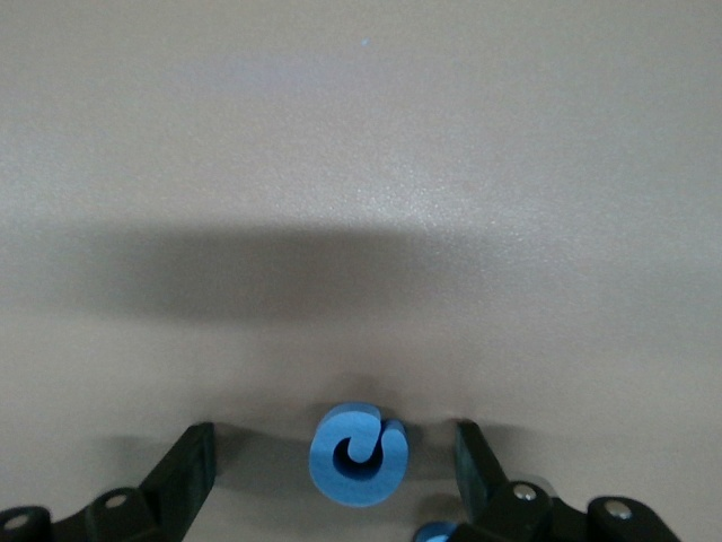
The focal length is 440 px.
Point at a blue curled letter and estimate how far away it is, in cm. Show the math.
Location: (359, 452)
Opposite edges: (341, 503), (377, 409)
Apparent span = sqrt((377 - 341)**2 + (503 - 409)**2) = 101 px
Physical span ~ 3.2 cm
Depth = focal length * physical span / apparent span = 440 * 3.2 / 101 = 13.9 cm
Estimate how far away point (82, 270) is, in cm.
14.2
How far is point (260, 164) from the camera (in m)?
0.14
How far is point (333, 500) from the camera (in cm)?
14.7
